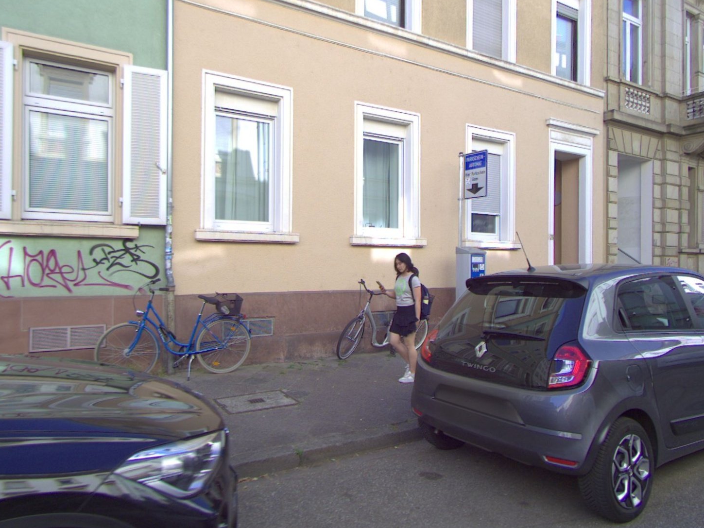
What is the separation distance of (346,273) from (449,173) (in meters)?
2.70

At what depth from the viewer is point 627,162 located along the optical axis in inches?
504

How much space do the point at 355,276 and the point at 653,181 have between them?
359 inches

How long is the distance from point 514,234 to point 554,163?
10.6 feet

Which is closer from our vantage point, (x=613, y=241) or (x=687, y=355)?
(x=687, y=355)

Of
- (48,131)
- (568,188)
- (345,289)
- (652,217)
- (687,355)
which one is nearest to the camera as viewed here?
(687,355)

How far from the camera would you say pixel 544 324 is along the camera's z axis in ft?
10.4

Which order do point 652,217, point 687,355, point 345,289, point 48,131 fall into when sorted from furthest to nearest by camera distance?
point 652,217 → point 345,289 → point 48,131 → point 687,355

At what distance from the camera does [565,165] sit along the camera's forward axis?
37.1ft

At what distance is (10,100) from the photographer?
5.04 meters

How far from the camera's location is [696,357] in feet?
12.2

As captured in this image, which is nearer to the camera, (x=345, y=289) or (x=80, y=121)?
(x=80, y=121)

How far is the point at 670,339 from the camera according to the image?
3.40 metres

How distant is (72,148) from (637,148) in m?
12.2

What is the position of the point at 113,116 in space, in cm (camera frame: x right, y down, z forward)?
(-289, -172, 559)

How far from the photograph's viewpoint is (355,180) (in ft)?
24.8

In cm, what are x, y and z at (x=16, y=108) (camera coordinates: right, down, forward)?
(-383, -171, 518)

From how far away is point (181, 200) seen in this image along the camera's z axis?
6.05 metres

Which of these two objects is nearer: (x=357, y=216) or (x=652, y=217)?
(x=357, y=216)

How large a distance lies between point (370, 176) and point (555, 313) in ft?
19.4

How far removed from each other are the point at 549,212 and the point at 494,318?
736 centimetres

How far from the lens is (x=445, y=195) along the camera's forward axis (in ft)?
28.2

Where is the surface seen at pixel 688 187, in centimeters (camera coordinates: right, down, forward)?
(889, -197, 1331)
